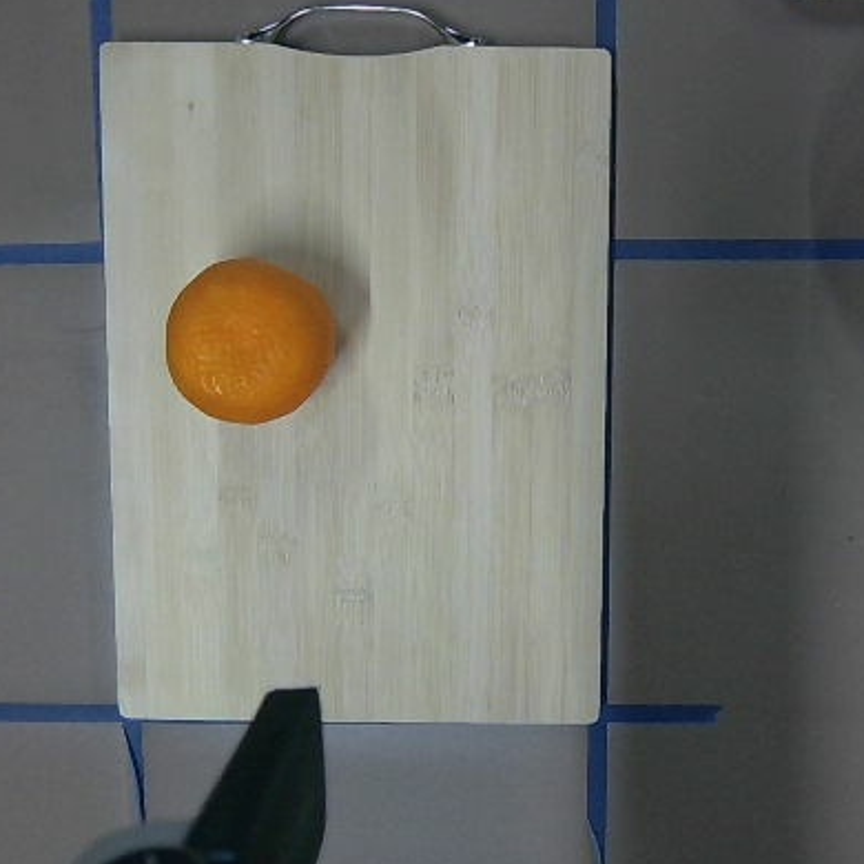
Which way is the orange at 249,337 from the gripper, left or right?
Left.
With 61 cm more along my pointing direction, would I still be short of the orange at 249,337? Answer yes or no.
No.
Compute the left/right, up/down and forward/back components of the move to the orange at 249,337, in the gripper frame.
Left 13.9 cm; up 3.0 cm; forward 27.5 cm.
